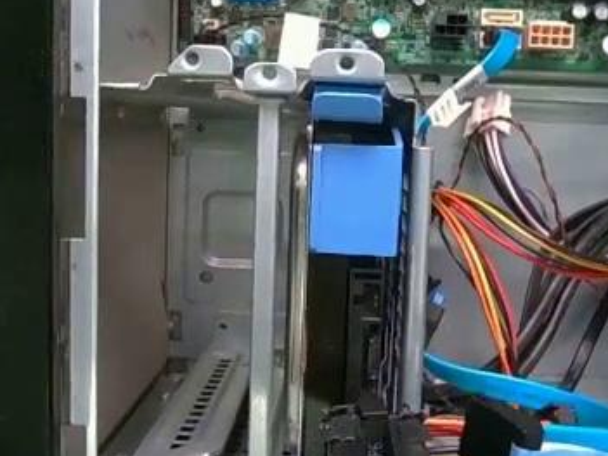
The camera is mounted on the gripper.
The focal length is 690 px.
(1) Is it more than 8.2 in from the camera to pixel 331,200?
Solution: No
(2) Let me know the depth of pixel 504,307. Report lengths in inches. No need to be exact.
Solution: 10 in
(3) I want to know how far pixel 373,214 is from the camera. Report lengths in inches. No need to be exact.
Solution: 6 in
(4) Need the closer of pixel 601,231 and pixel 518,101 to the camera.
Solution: Pixel 601,231
